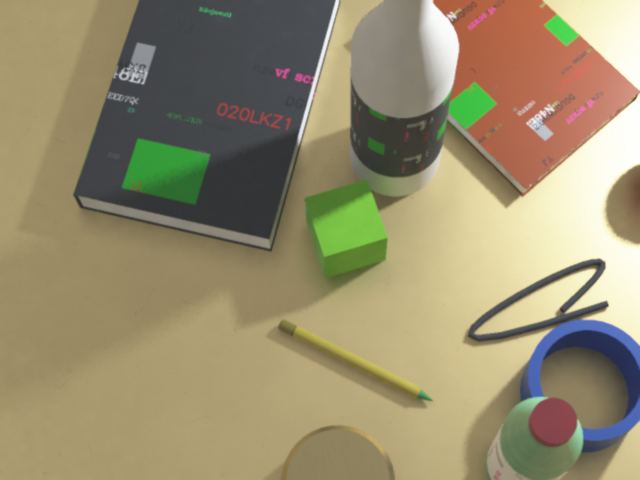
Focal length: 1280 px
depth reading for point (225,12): 1093 mm
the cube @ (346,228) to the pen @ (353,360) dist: 104 mm
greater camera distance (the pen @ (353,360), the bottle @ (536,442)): The pen
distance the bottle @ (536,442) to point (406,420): 174 mm
